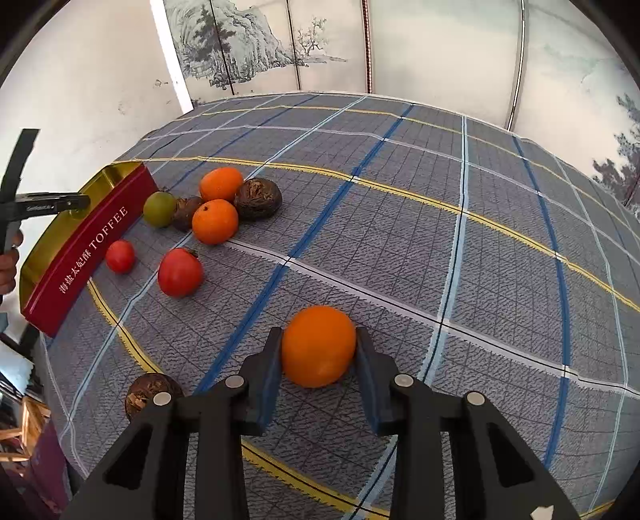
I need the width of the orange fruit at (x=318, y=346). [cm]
3.2 cm
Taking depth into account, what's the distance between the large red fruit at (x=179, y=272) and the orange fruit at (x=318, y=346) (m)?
0.101 m
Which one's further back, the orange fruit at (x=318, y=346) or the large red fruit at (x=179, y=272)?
the large red fruit
